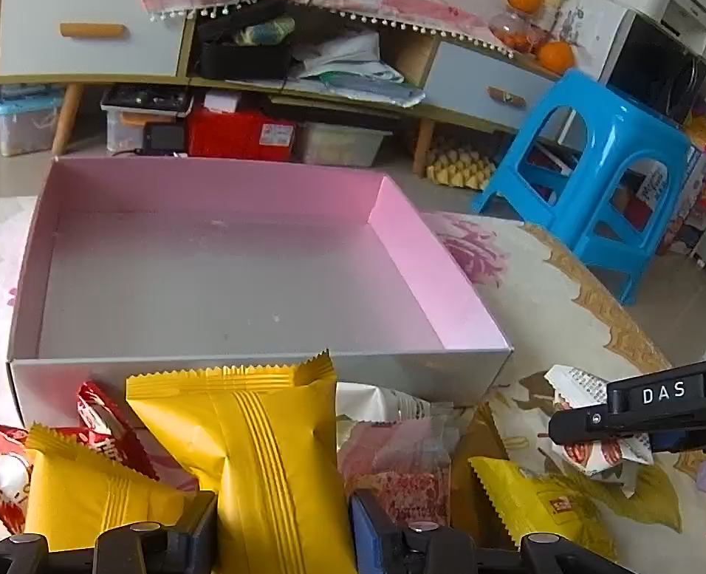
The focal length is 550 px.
point [232, 213] or point [619, 24] in front: point [232, 213]
camera range to point [694, 281] (mm): 1779
point [694, 281] distance from point [619, 24] (mm): 998
point [232, 213] ↔ point [395, 496] distance (mm): 279
point [395, 496] depth (mm): 181
nearer the camera, point [666, 148] or point [504, 523]: point [504, 523]
point [156, 513] z distance from camera (mm): 161
real distance point [504, 523] to point [156, 513] (mm): 147
